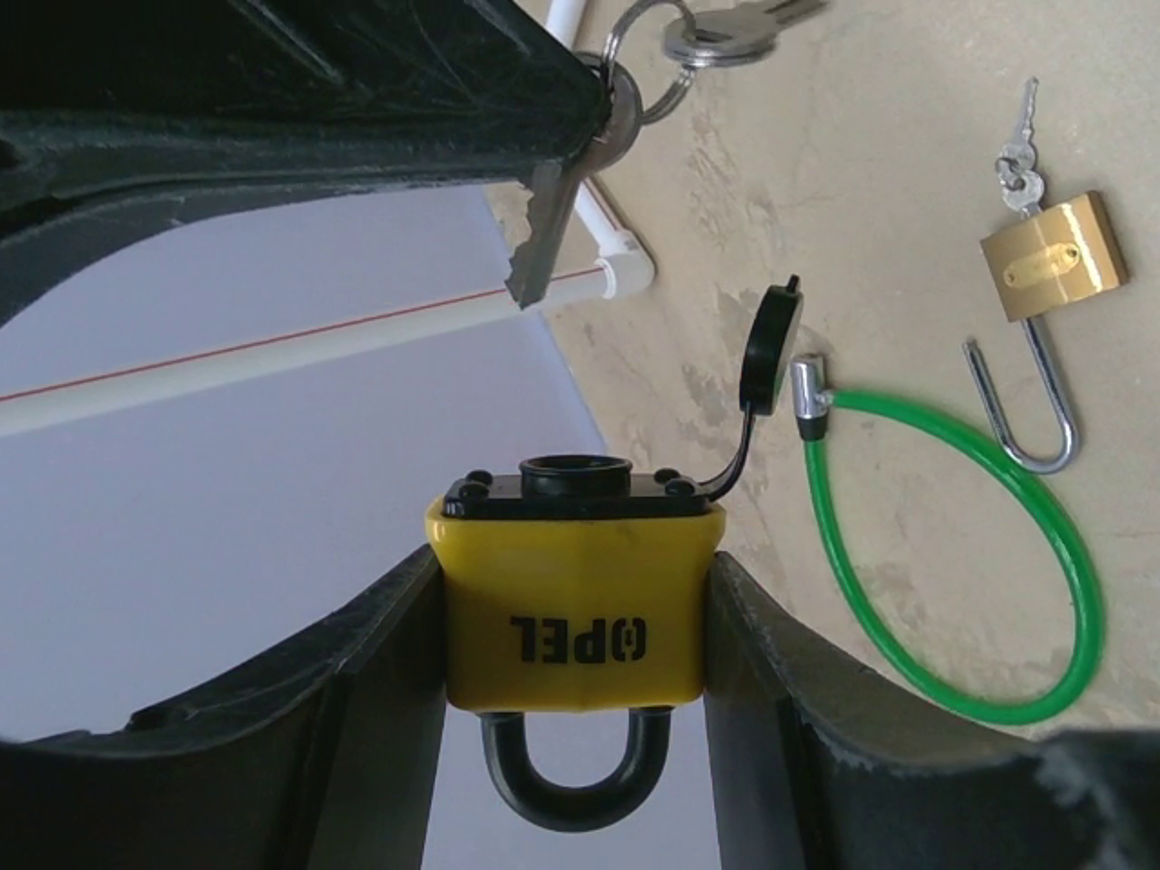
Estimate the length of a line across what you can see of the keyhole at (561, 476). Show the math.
True size ~ 1.8 cm
Edges: (521, 476), (629, 476)
Apparent size = 629 - 521 = 108 px
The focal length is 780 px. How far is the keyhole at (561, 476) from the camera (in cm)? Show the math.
Depth = focal length * true size / apparent size = 780 * 1.8 / 108 = 13.0 cm
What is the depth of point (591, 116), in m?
0.114
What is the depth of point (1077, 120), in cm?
35.0
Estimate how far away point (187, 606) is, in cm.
65.3
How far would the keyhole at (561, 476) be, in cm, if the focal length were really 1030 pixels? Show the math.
Depth = focal length * true size / apparent size = 1030 * 1.8 / 108 = 17.2 cm
